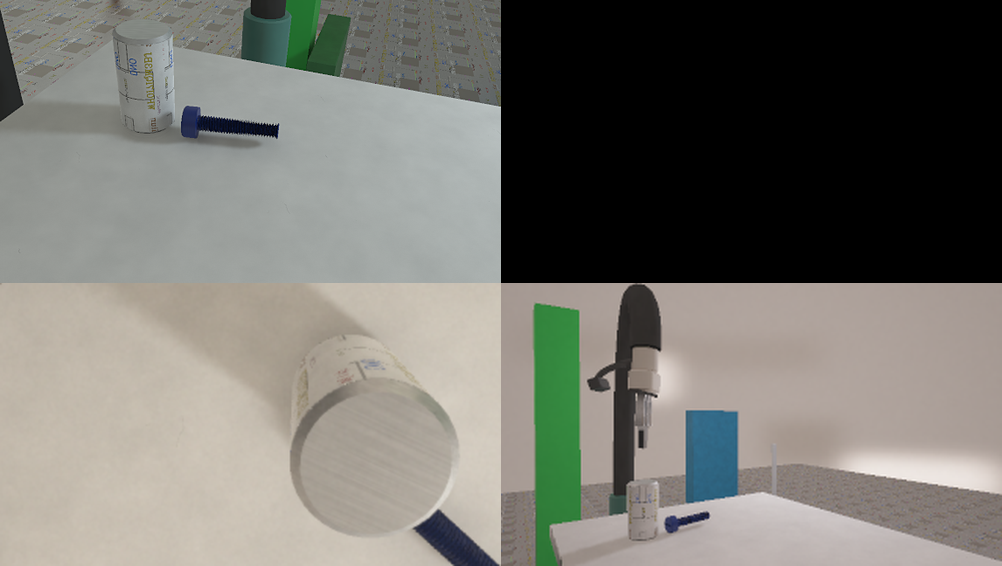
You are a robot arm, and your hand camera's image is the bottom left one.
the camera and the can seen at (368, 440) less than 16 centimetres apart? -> No.
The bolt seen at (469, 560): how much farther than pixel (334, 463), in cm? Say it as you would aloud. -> Eleven centimetres.
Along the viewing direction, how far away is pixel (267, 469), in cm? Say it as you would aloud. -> Thirty-five centimetres.
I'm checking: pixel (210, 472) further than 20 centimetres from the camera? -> Yes.
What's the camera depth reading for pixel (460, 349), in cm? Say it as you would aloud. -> Thirty-one centimetres.
